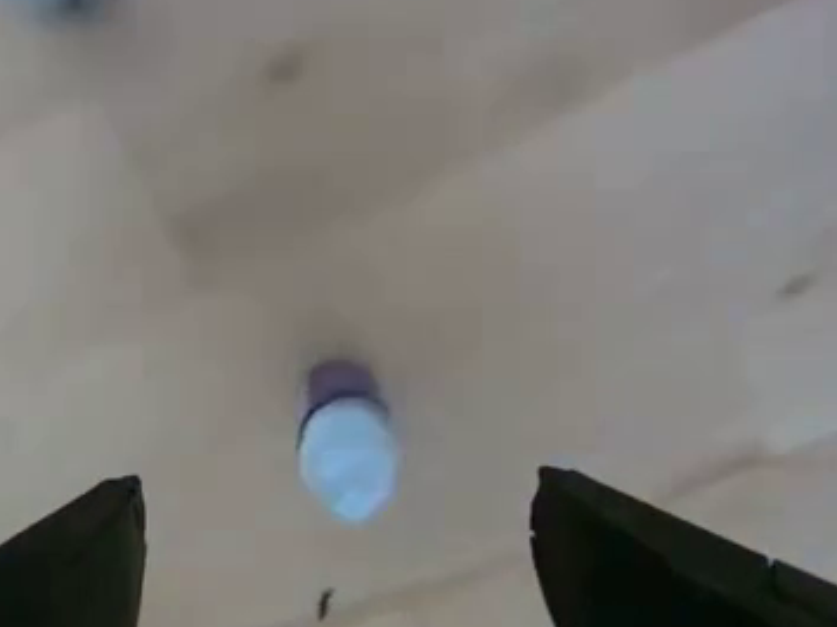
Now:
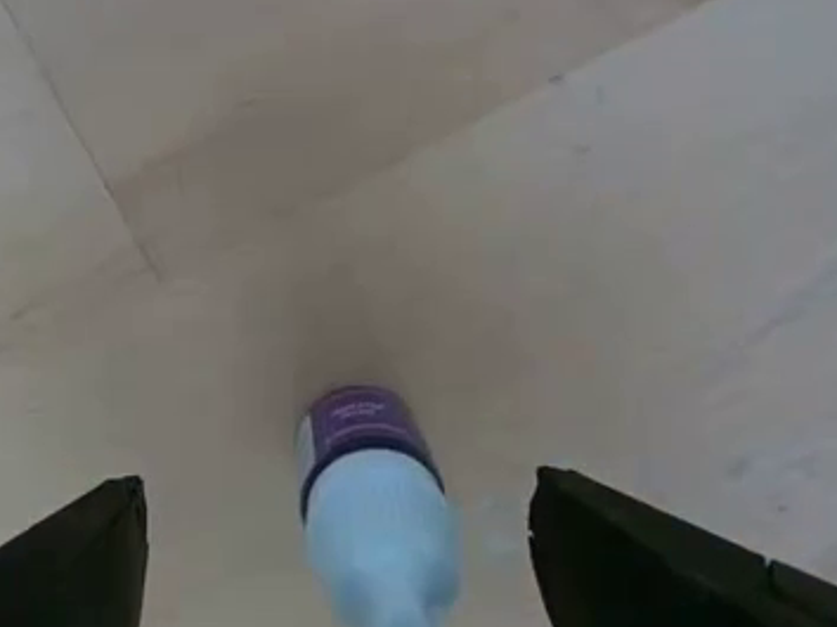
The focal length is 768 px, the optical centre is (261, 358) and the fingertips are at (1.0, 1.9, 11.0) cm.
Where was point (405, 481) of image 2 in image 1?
[368, 421]
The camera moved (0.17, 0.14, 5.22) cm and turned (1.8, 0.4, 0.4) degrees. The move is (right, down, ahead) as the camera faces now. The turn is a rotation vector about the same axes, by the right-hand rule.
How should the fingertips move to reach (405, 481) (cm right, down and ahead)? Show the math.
Same point in image 1: (368, 421)
Lens distortion: small
With the camera's turn undone = (368, 421) rotated by (-1.8, -0.4, -0.4) degrees = (363, 445)
Disparity in x = 363 - 405 = -42 px
Pixels from centre = 363 - 261 = 102 px
Depth = (focal length · move right - pixels from centre · move ahead) / disparity = (768 · 0.17 - 102 · 5.22) / (-42) = (130.56 - 532.44) / (-42) = -401.88 / (-42) = 9.6 cm
Right of the camera = (x - centre x) · depth / focal length = (405 - 261) · 9.6 / 768 = 1.8 cm
Down from the camera = (y - centre y) · depth / focal length = (481 - 358) · 9.6 / 768 = 1.5 cm
Offset = (right, down, depth) - fingertips = (1.8, 1.5, 9.6) - (1.0, 1.9, 11.0) = (0.8, -0.4, -1.4) cm
Between the fingers? yes
